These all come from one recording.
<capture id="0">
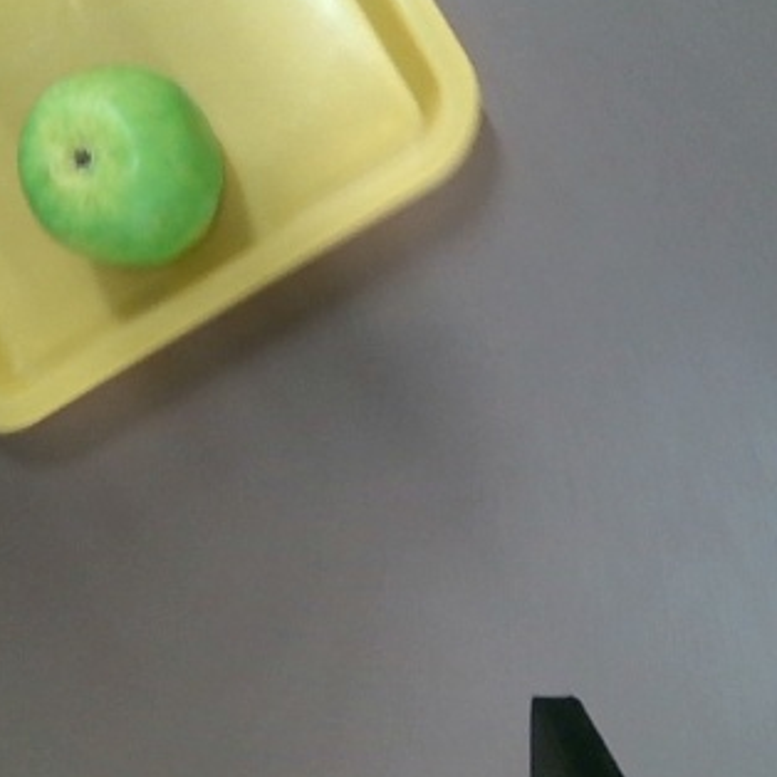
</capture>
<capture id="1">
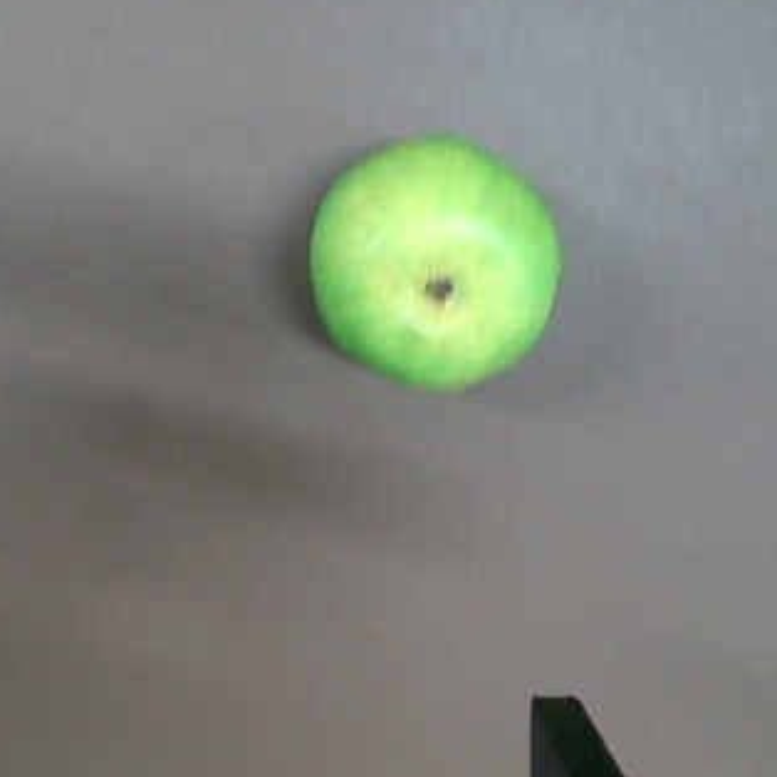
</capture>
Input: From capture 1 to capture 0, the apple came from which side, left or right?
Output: right
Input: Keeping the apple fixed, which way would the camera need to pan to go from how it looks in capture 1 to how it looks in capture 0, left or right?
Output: right
